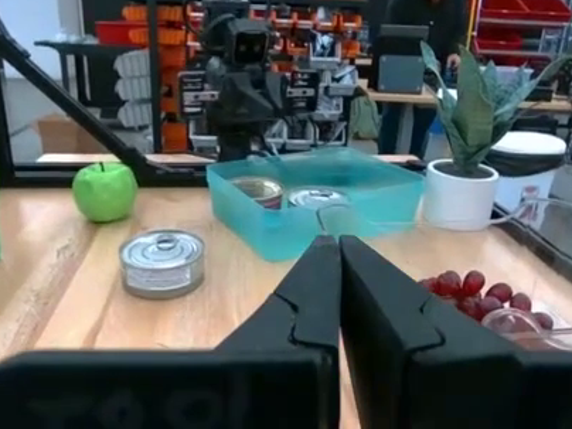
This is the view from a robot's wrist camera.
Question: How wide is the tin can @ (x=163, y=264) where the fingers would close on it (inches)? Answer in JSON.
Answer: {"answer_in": 3.0}

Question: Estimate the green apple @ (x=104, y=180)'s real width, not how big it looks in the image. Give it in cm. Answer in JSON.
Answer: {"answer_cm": 7.7}

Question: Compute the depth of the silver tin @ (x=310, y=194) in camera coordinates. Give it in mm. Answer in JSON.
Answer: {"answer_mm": 634}

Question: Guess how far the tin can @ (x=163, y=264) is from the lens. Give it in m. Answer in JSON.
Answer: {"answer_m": 0.443}

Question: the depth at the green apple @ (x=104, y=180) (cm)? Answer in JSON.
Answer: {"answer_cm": 57.6}

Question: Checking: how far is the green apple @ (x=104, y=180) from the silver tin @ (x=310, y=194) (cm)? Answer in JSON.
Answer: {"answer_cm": 27.0}

